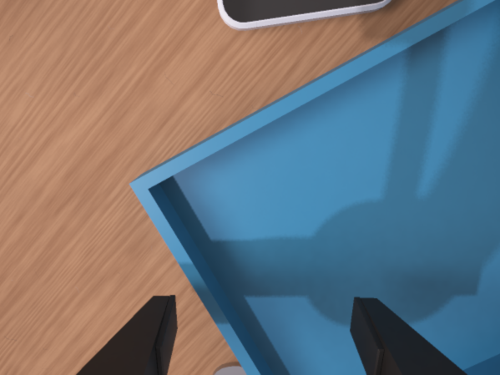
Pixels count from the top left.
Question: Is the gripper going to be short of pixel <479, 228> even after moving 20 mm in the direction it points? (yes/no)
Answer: yes

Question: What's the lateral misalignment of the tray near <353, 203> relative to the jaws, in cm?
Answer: right 4 cm

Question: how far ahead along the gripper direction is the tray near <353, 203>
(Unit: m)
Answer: 0.03 m

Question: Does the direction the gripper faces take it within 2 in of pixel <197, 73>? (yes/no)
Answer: no

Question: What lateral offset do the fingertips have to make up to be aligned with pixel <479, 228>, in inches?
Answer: right 4 in

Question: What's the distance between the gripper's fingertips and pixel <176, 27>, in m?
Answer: 0.13 m

